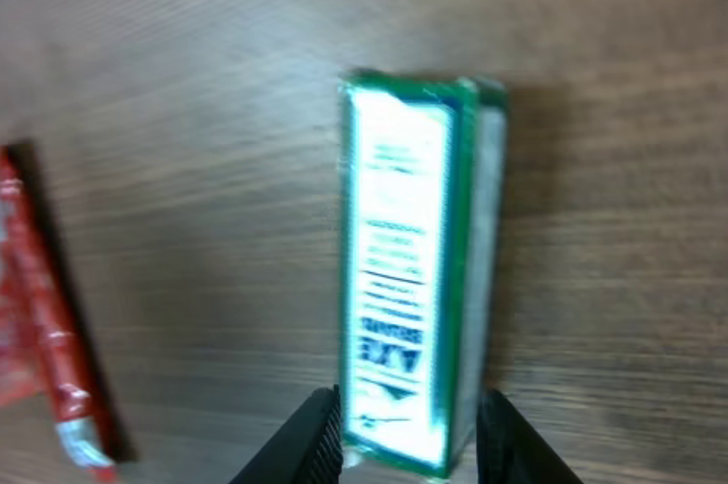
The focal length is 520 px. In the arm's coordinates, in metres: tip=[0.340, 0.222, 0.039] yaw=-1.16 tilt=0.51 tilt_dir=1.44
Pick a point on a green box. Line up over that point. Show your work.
Green box: at (421, 124)
Going straight down, the gripper lands at: (427, 390)
Error right in the picture ≈ -0.002 m
Error up in the picture ≈ 0.052 m
Picture right, in the arm's axes = (cos(yaw), sin(yaw)) = (cos(-1.16), sin(-1.16)) = (0.399, -0.917)
Picture up, in the arm's axes = (-sin(yaw), cos(yaw)) = (0.917, 0.399)
Move = error right × picture right + error up × picture up = -0.002 × (0.399, -0.917) + 0.052 × (0.917, 0.399) = (0.047, 0.023) m
Goal = tip + move = (0.340, 0.222) + (0.047, 0.023) = (0.387, 0.245) m
Distance to move = √(0.047² + 0.023²) = 0.052 m
Lined up before moving (within 0.02 m)? 0.052 ≥ 0.02, so no
